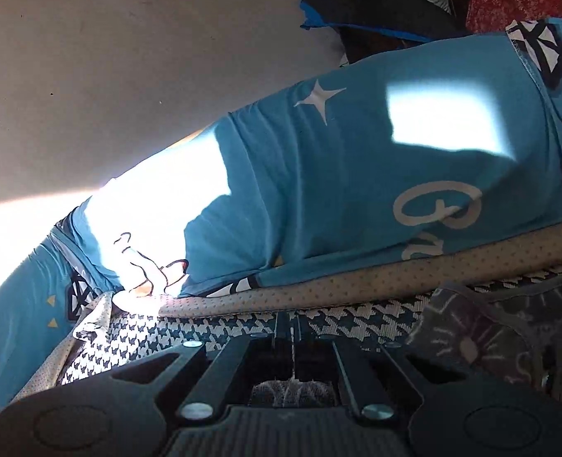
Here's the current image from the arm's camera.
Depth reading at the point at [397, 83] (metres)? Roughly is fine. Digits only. 0.21
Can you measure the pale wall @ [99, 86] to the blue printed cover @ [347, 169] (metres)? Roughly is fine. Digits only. 0.73
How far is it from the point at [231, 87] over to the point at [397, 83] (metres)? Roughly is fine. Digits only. 0.81
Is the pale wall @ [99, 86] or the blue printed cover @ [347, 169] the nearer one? blue printed cover
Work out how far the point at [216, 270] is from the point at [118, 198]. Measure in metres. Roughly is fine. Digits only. 0.18
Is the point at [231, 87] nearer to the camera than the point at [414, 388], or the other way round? point at [414, 388]
